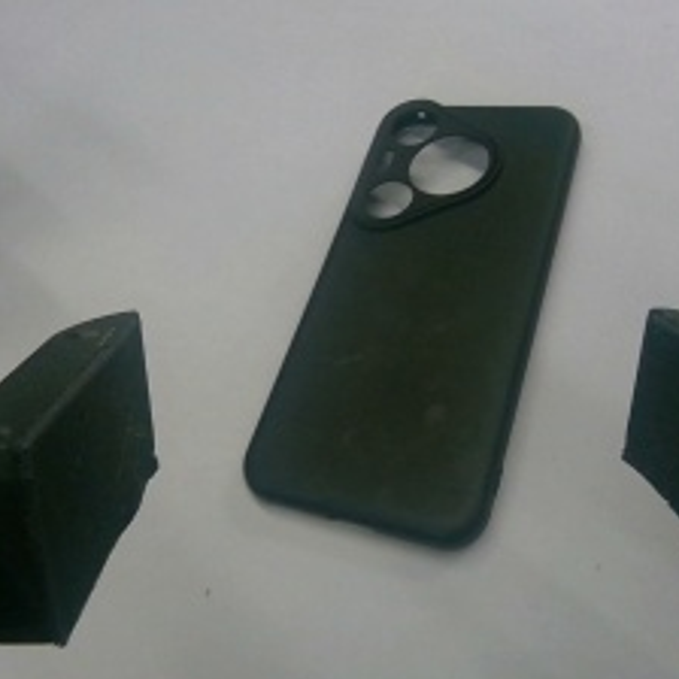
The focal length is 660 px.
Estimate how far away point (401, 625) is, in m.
0.178
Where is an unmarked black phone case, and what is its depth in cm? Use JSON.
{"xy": [383, 431], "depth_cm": 19.7}
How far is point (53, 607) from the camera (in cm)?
7.4
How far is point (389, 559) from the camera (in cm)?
18.7
